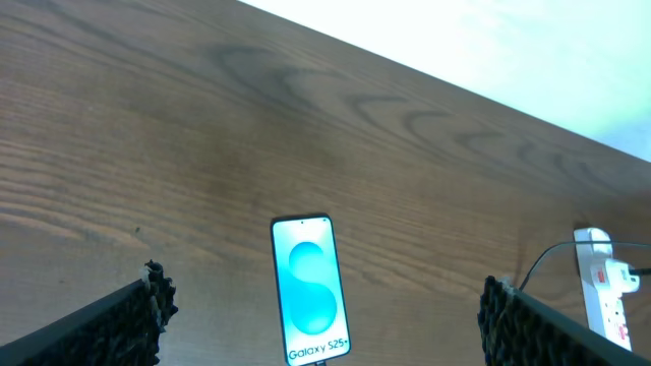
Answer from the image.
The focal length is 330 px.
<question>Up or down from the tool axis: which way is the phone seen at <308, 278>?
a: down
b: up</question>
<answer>a</answer>
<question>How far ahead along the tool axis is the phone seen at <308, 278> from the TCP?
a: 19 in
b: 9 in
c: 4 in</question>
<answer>b</answer>
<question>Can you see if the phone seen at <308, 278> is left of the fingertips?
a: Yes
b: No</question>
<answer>a</answer>
